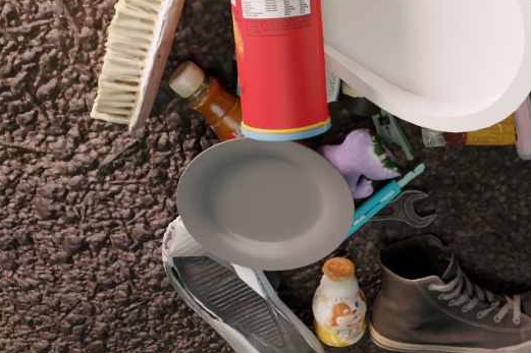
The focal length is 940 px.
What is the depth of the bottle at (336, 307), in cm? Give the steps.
Endpoints: (339, 257), (339, 347)
True span ≈ 10.4 cm
Apparent span = 347 - 257 = 90 px
Distance from the camera = focal length × true span / apparent span = 940 × 10.4 / 90 = 108.6 cm
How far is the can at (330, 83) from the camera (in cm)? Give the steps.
Endpoints: (234, 78), (340, 86)
True span ≈ 10.2 cm
Apparent span = √((340 - 234)² + (86 - 78)²) = 106 px
Distance from the camera = focal length × true span / apparent span = 940 × 10.2 / 106 = 90.5 cm
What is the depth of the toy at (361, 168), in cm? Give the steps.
Endpoints: (326, 145), (366, 197)
True span ≈ 6.8 cm
Apparent span = √((366 - 326)² + (197 - 145)²) = 66 px
Distance from the camera = focal length × true span / apparent span = 940 × 6.8 / 66 = 96.8 cm
